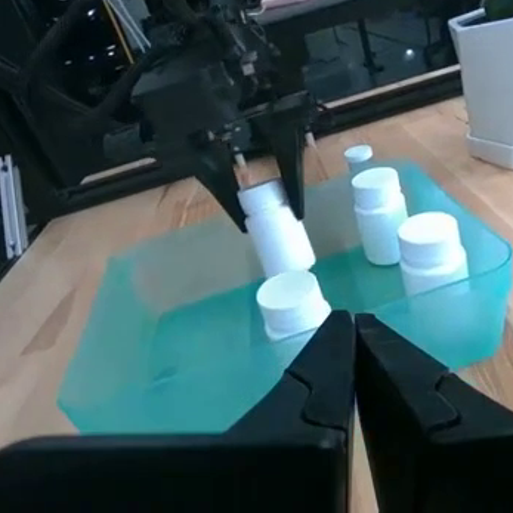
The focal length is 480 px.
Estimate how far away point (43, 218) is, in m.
0.748
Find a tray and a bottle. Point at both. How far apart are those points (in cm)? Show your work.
Tray: at (213, 365), depth ~ 24.8 cm
Bottle: at (280, 235), depth ~ 34.9 cm
Offset in the image plane ~ 7.6 cm
Depth offset = 34.9 - 24.8 = 10.1 cm
Straight-line distance = sqrt(offset in the image plane**2 + depth offset**2) = sqrt(7.6**2 + 10.1**2) = 12.6 cm
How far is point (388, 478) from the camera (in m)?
0.075
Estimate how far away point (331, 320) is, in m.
0.100
